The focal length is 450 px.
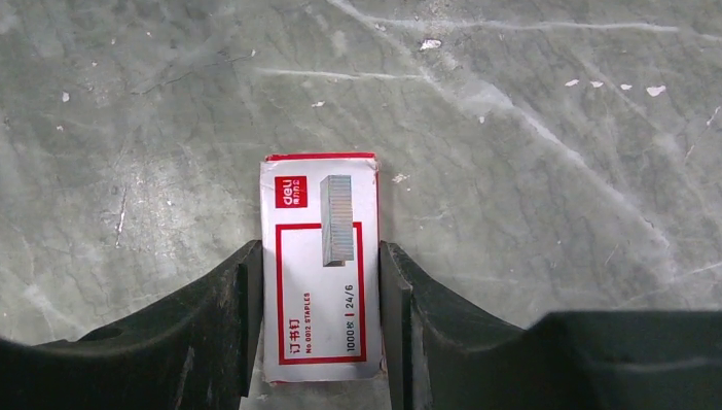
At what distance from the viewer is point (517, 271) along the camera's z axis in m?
0.16

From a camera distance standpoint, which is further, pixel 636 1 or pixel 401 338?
pixel 636 1

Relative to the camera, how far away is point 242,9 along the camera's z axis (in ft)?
0.51

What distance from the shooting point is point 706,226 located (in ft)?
0.53

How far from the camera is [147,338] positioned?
6.9 cm

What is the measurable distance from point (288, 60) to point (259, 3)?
0.02 meters

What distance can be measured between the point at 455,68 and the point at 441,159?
0.108 ft

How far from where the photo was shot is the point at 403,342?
8.7 centimetres

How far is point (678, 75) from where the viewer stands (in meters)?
0.16

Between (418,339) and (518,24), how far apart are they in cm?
13.2

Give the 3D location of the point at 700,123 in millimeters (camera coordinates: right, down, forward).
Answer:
(122, -29, 164)

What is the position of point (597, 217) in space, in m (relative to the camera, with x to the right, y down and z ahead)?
(0.083, 0.004, 0.160)

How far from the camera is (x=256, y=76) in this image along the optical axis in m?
0.15

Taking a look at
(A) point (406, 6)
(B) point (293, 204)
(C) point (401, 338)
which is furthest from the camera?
(A) point (406, 6)

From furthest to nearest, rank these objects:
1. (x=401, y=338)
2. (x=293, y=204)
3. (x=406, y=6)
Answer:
(x=406, y=6) > (x=293, y=204) > (x=401, y=338)

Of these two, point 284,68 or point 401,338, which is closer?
point 401,338

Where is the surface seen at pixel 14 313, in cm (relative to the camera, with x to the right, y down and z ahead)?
(-11.9, 3.7, 14.7)

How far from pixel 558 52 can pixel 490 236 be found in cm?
7.1

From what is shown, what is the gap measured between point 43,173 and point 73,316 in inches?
2.00

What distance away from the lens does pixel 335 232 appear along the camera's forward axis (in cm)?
13.8

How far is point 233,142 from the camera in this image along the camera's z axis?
154 millimetres

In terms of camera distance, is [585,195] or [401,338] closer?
[401,338]

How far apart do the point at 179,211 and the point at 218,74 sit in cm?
5.0
